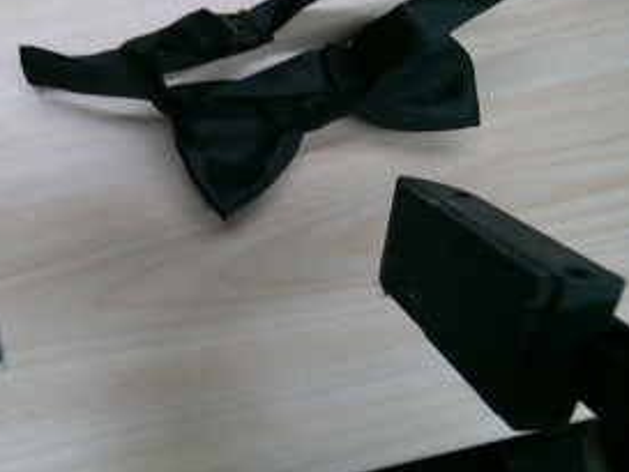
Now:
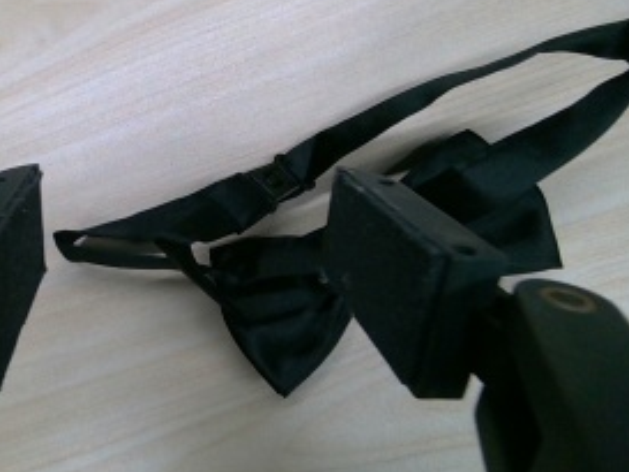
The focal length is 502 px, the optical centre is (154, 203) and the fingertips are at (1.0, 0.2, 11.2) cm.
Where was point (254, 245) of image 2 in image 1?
[214, 82]
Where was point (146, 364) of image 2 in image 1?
[95, 193]
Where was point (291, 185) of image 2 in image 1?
[252, 32]
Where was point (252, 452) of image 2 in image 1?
[188, 278]
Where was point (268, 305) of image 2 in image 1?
[220, 129]
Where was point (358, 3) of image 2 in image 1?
out of view
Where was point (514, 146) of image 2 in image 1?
out of view
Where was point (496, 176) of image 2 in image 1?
[434, 14]
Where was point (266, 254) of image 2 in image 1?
[222, 85]
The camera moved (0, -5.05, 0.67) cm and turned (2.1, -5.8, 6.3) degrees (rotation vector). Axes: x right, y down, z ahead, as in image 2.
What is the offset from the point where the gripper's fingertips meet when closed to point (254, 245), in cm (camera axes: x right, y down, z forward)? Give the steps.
In image 1: (214, 82)
Lens distortion: small
With the camera's turn undone = (214, 82) rotated by (-2.1, 5.8, -6.3) degrees = (253, 91)
Disparity in y = 91 - 245 = -154 px
Pixels from centre = 91 - 203 = -112 px
Depth = (focal length * move down - pixels from centre * move ahead) / disparity = (502 * (-5.05) - (-112) * 0.67) / (-154) = (-2535.1 - (-75.04)) / (-154) = -2460.06 / (-154) = 16.0 cm
Right of the camera = (x - centre x) * depth / focal length = (254 - 154) * 16.0 / 502 = 3.2 cm
Down from the camera = (y - centre y) * depth / focal length = (245 - 203) * 16.0 / 502 = 1.3 cm
From the fingertips = (right, down, depth) - fingertips = (3.2, 1.3, 16.0) - (1.0, 0.2, 11.2) = (2.2, 1.1, 4.8) cm
Between the fingers? no
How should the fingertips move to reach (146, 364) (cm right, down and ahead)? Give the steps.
In image 1: (95, 193)
Lens distortion: small
With the camera's turn undone = (95, 193) rotated by (-2.1, 5.8, -6.3) degrees = (146, 215)
Disparity in y = 215 - 364 = -149 px
Pixels from centre = 215 - 203 = 12 px
Depth = (focal length * move down - pixels from centre * move ahead) / disparity = (502 * (-5.05) - 12 * 0.67) / (-149) = (-2535.1 - 8.04) / (-149) = -2543.14 / (-149) = 17.1 cm
Right of the camera = (x - centre x) * depth / focal length = (146 - 154) * 17.1 / 502 = -0.3 cm
Down from the camera = (y - centre y) * depth / focal length = (364 - 203) * 17.1 / 502 = 5.5 cm
From the fingertips = (right, down, depth) - fingertips = (-0.3, 5.5, 17.1) - (1.0, 0.2, 11.2) = (-1.3, 5.3, 5.9) cm
Between the fingers? no
